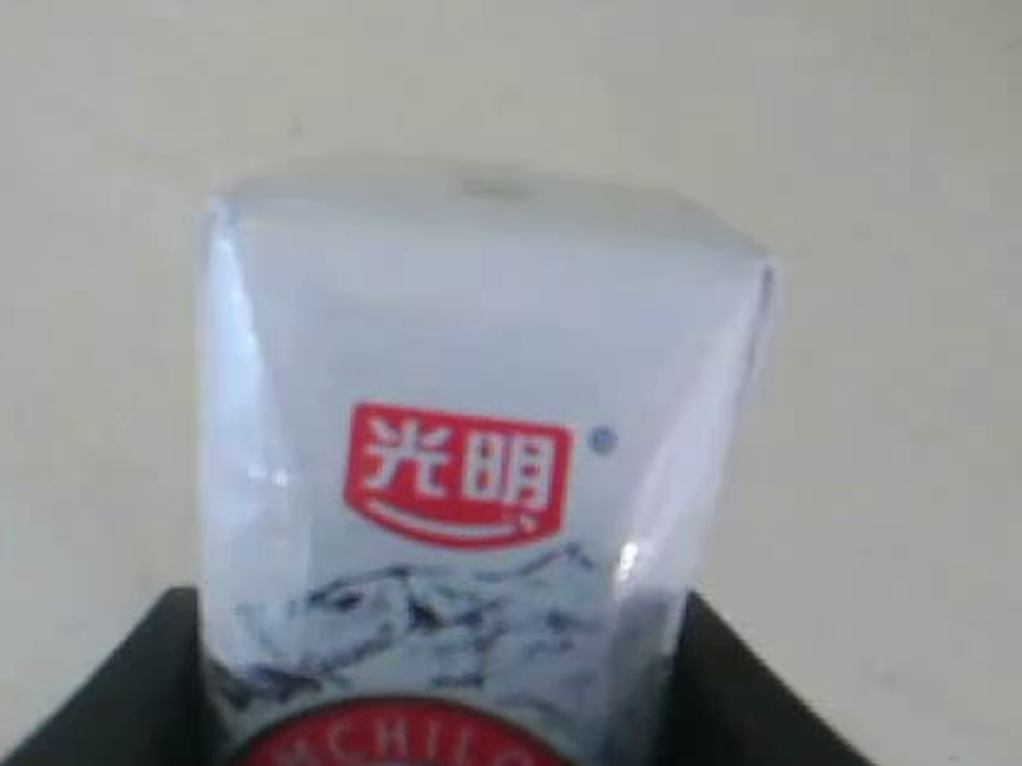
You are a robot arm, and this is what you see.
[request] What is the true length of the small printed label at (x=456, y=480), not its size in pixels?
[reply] I'd guess 16 millimeters.
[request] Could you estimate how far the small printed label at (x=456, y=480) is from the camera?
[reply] 88 millimeters.
